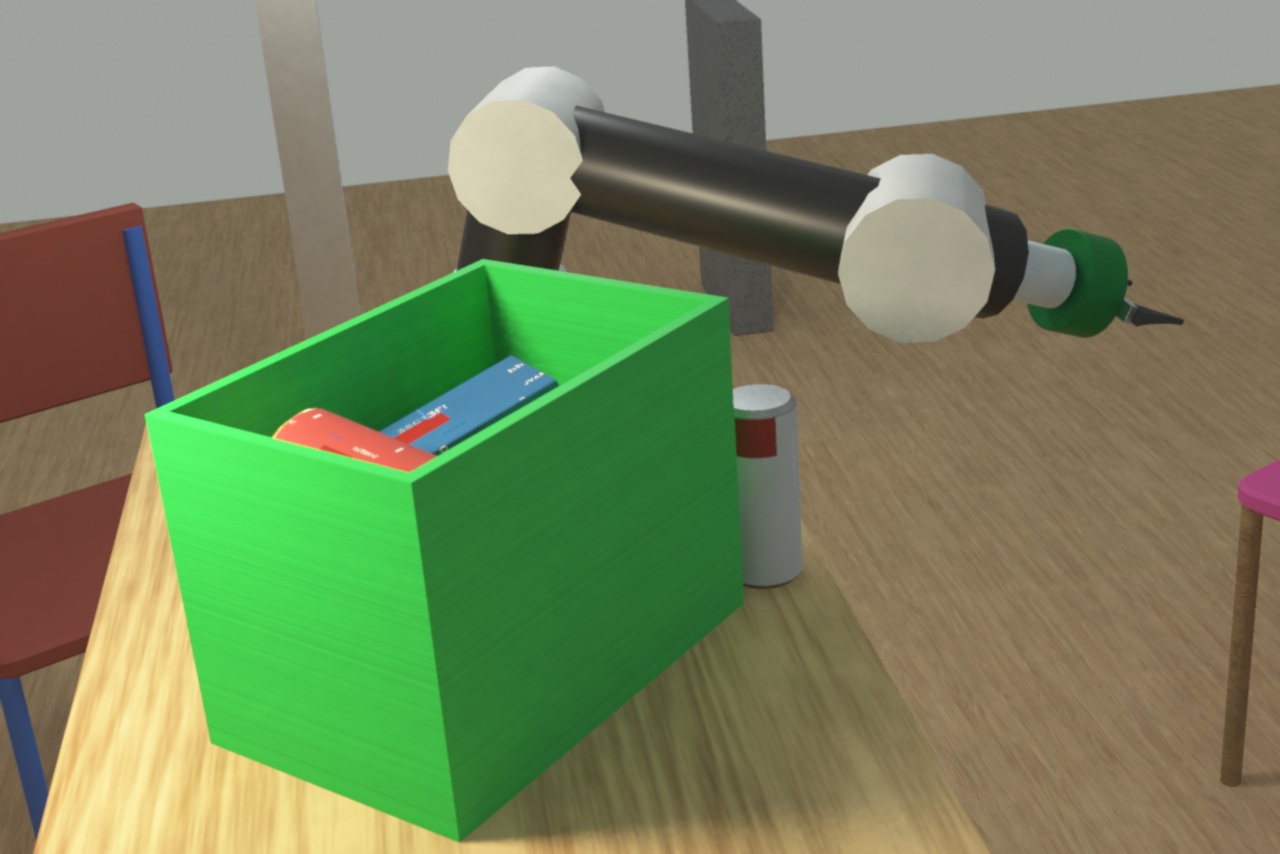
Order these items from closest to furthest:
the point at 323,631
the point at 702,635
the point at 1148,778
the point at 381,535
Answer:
the point at 381,535 → the point at 323,631 → the point at 702,635 → the point at 1148,778

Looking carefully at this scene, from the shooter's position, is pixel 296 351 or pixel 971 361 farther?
pixel 971 361

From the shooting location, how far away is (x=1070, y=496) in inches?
128.12

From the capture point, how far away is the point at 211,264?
4997 mm

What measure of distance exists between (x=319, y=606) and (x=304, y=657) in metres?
0.042

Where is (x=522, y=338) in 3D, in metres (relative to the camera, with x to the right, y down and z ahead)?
(-0.081, -0.061, 1.186)

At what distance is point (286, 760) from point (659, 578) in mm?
250

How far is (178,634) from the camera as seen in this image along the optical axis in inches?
46.68

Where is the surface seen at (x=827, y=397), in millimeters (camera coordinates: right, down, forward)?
(411, -65, 3775)

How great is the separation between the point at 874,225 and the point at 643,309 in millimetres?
200

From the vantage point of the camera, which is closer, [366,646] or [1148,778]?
[366,646]

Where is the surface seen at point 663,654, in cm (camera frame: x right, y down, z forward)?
(1.5, 14.5, 109.4)

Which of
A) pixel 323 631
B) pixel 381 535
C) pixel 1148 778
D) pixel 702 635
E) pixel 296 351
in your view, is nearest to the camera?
pixel 381 535

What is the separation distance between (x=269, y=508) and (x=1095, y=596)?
2.209 metres

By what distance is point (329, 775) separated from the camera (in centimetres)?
99.7

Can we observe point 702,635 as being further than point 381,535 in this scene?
Yes

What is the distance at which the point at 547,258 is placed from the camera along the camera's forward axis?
1.410 metres

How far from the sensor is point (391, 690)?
36.75 inches

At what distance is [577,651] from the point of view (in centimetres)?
101.2

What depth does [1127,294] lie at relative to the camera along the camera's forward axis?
166.95 inches

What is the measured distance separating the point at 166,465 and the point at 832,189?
0.537m

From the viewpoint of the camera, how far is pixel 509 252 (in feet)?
4.574

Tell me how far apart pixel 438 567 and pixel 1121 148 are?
4.953m
